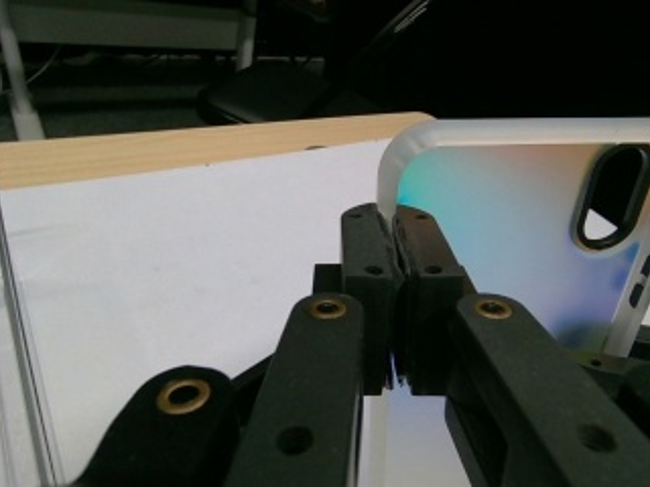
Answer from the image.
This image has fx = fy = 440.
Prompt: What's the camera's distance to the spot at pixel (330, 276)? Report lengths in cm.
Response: 9.5 cm

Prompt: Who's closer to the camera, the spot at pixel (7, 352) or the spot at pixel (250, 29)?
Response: the spot at pixel (7, 352)

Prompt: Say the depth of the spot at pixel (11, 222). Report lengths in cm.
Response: 30.2 cm

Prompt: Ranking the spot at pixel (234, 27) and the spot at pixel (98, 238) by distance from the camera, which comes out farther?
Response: the spot at pixel (234, 27)

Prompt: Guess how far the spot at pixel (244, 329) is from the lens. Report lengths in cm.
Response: 27.8 cm

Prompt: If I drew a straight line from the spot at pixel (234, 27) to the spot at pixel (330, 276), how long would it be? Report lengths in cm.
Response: 174.0 cm

